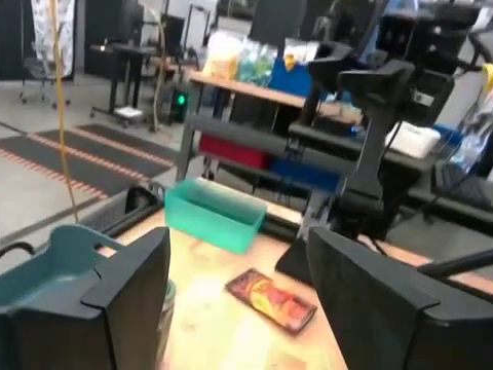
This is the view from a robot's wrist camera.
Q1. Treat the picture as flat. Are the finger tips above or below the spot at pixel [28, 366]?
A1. above

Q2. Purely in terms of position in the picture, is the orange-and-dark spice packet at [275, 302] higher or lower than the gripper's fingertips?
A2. lower

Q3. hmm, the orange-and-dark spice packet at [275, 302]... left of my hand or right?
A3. right

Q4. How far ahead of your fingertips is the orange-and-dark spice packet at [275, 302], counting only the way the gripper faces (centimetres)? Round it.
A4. about 31 centimetres

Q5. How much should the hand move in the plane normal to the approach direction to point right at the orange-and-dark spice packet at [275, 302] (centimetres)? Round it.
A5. right by 9 centimetres, then down by 27 centimetres

